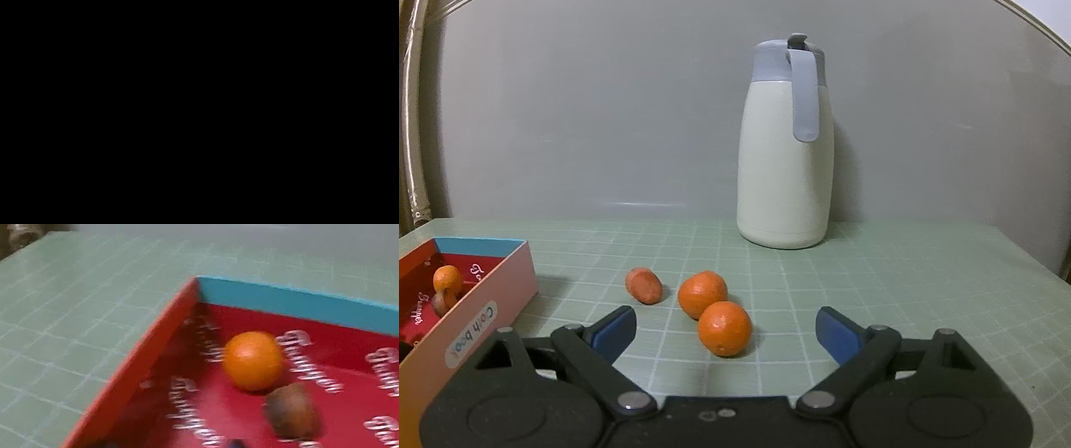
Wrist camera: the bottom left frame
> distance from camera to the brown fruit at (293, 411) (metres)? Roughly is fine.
0.19 m.
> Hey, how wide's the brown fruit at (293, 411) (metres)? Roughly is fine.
0.03 m.
